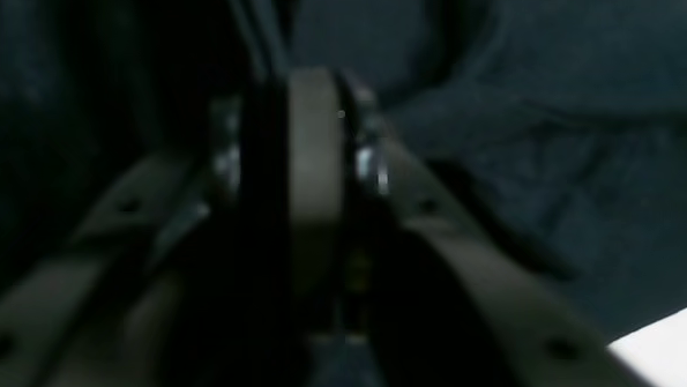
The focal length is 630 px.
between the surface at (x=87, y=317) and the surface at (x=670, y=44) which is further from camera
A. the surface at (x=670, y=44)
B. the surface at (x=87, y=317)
A
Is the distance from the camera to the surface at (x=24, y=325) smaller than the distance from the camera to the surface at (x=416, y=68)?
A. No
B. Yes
B
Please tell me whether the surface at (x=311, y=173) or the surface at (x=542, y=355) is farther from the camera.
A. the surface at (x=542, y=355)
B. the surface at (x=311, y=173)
B
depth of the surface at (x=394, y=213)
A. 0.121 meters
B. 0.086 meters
B
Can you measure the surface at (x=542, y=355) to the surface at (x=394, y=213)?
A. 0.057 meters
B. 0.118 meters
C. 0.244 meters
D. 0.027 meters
D
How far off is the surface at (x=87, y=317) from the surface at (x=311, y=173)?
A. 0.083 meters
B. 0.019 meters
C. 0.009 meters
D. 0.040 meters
D
